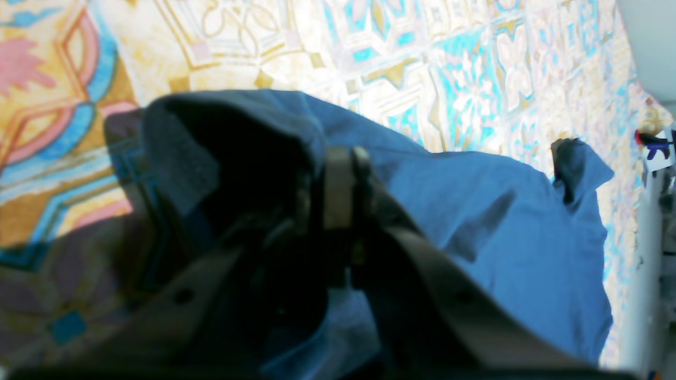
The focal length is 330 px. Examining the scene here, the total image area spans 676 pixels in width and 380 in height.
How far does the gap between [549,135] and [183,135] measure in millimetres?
384

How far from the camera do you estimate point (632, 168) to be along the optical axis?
26.85 inches

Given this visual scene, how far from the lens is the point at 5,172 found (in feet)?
0.289

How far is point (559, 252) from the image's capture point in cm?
34.7

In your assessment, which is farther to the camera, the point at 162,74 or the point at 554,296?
the point at 554,296

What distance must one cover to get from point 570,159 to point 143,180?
42.2 cm

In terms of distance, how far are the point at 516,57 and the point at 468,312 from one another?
0.316 m

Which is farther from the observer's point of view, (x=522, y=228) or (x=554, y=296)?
(x=554, y=296)

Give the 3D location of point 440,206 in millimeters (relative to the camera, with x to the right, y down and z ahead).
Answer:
(63, 10, 206)

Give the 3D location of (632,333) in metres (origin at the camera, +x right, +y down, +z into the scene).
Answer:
(0.657, 0.320, 0.746)

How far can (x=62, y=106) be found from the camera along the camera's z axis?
96 mm

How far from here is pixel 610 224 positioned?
0.569 m

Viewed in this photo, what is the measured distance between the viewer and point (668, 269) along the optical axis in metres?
1.084

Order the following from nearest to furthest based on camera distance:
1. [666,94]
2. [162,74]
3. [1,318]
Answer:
[1,318] < [162,74] < [666,94]

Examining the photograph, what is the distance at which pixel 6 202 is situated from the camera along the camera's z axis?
8.8cm

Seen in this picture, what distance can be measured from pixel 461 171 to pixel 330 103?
10.9 centimetres

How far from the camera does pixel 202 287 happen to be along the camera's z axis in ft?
0.218

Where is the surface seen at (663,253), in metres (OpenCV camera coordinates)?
(1.041, 0.204, 1.072)

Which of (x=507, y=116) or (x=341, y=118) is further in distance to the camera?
(x=507, y=116)

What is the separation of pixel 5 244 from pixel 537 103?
399mm

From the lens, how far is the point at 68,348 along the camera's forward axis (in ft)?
0.319

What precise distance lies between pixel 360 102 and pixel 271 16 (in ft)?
0.195

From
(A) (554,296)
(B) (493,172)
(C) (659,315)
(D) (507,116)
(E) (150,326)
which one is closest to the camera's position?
(E) (150,326)
